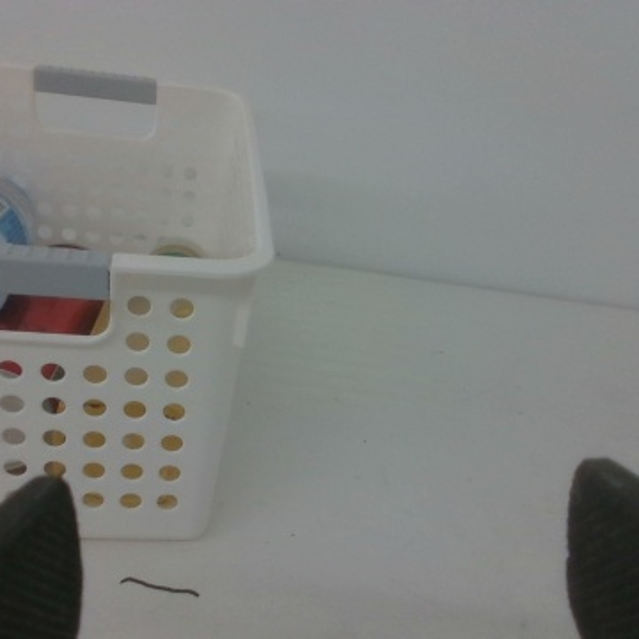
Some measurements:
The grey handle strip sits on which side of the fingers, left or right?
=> left
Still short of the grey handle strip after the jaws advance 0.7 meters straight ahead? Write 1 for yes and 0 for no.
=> 0
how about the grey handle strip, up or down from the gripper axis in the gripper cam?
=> up
